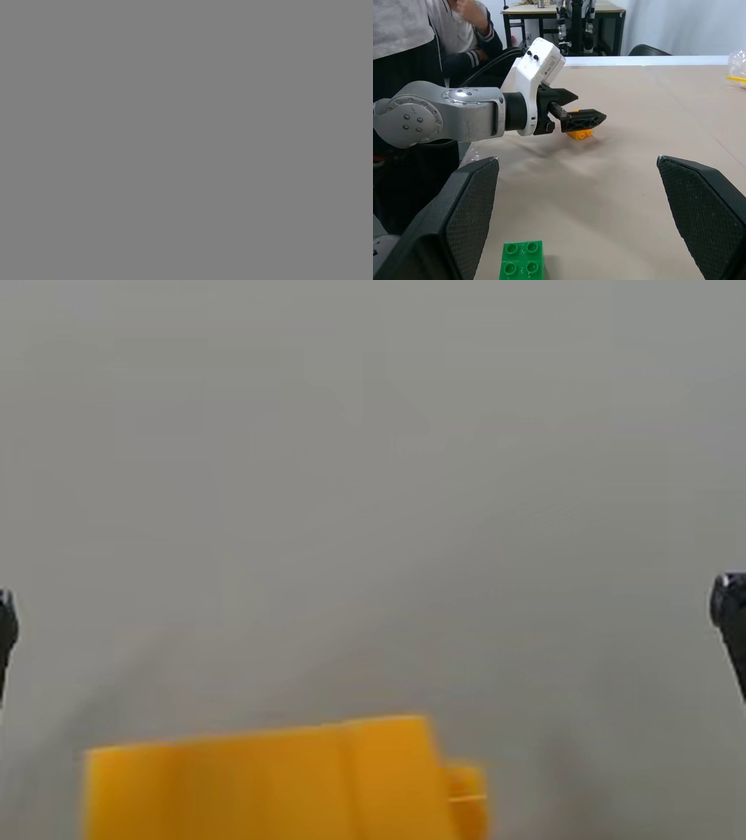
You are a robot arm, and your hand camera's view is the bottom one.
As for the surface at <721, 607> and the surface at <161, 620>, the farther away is the surface at <161, 620>.
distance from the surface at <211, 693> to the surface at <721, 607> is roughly 8.0 cm
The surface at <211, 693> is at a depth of 15.7 cm.
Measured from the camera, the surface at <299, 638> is 16.7 cm away.
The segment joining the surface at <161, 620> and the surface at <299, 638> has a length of 2.4 cm.
